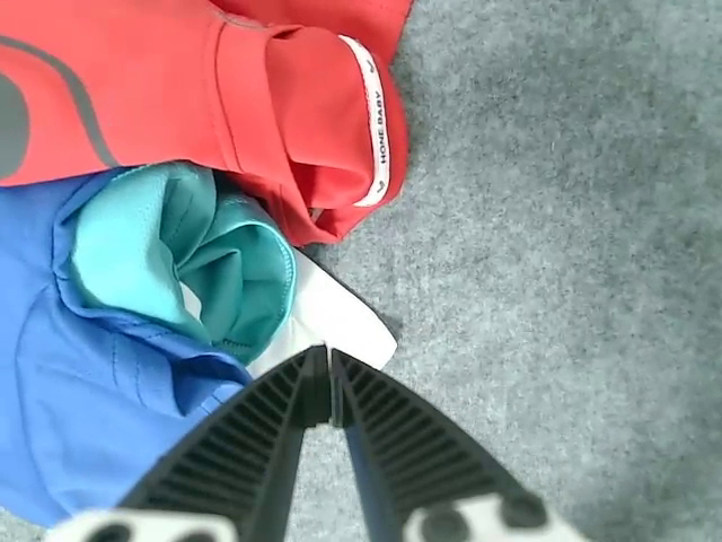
please estimate depth for the point at x=668, y=232 -> 230 millimetres.
Need depth of the point at x=25, y=522 from the camera. -> 304 millimetres.
What's the distance to the point at x=253, y=429 from the camera position? -> 97 millimetres.
How much further from the camera does the point at x=382, y=287 appear to be than the point at x=108, y=457? -> 63 millimetres.
What's the camera's distance to the point at x=493, y=175? -> 236 millimetres.
How much distance lies between the point at x=493, y=175 and the point at x=516, y=230, point to point? -> 28 millimetres.
